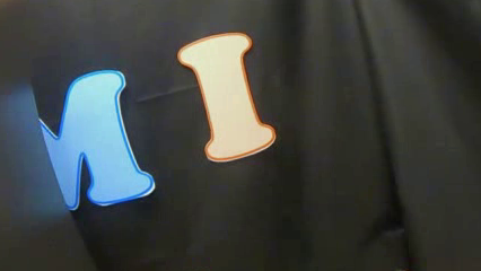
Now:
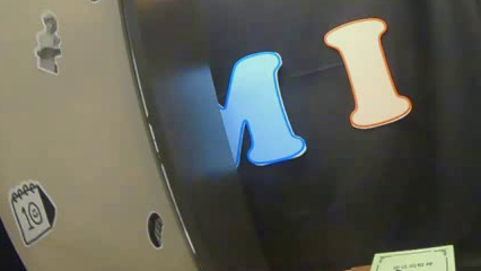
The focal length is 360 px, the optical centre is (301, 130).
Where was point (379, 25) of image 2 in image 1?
[243, 42]
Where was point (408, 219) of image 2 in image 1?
[273, 264]
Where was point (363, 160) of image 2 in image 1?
[219, 199]
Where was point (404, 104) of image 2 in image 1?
[268, 134]
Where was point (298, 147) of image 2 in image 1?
[146, 184]
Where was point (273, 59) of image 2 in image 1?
[116, 79]
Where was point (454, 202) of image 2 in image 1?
[321, 246]
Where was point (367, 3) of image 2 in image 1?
[231, 16]
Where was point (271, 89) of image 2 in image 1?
[112, 115]
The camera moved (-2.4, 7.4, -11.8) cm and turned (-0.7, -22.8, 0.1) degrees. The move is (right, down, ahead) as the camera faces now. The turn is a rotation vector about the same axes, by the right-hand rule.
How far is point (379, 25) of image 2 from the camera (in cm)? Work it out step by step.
Same point in image 1: (243, 42)
Lens distortion: too large to triangulate
Depth by eye ≈ 88.5 cm
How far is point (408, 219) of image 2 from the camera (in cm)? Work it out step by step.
Same point in image 1: (273, 264)
Lens distortion: too large to triangulate
Depth by eye ≈ 92.1 cm
